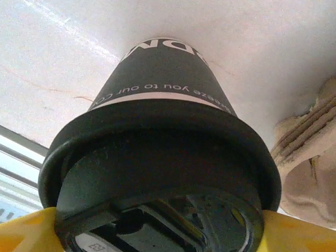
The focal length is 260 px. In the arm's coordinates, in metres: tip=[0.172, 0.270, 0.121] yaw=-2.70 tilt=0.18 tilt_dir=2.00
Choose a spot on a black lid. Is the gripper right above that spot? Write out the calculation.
Black lid: at (159, 234)
Spot straight below the gripper: (161, 221)
Offset right in the picture ~ -0.001 m
Offset up in the picture ~ 0.005 m (as if seen from straight overhead; perspective puts the point's pixel below the landing spot)
Picture right, in the arm's axes = (cos(yaw), sin(yaw)) = (cos(-2.70), sin(-2.70)) = (-0.904, -0.427)
Picture up, in the arm's axes = (-sin(yaw), cos(yaw)) = (0.427, -0.904)
Move = offset right * picture right + offset up * picture up = -0.001 * (-0.904, -0.427) + 0.005 * (0.427, -0.904) = (0.003, -0.004) m
Goal = tip + move = (0.172, 0.270) + (0.003, -0.004) = (0.175, 0.266) m
Length of the move = sqrt(0.003**2 + (-0.004)**2) = 0.005 m
Lined up (within 0.02 m)? 0.005 < 0.02, so yes
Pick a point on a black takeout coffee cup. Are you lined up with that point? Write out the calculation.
Black takeout coffee cup: at (166, 83)
Spot straight below the gripper: (161, 221)
Offset right in the picture ~ 0.001 m
Offset up in the picture ~ 0.042 m
Picture right, in the arm's axes = (cos(yaw), sin(yaw)) = (cos(-2.70), sin(-2.70)) = (-0.904, -0.427)
Picture up, in the arm's axes = (-sin(yaw), cos(yaw)) = (0.427, -0.904)
Move = offset right * picture right + offset up * picture up = 0.001 * (-0.904, -0.427) + 0.042 * (0.427, -0.904) = (0.017, -0.038) m
Goal = tip + move = (0.172, 0.270) + (0.017, -0.038) = (0.189, 0.232) m
Length of the move = sqrt(0.017**2 + (-0.038)**2) = 0.042 m
Lined up (within 0.02 m)? 0.042 >= 0.02, so no
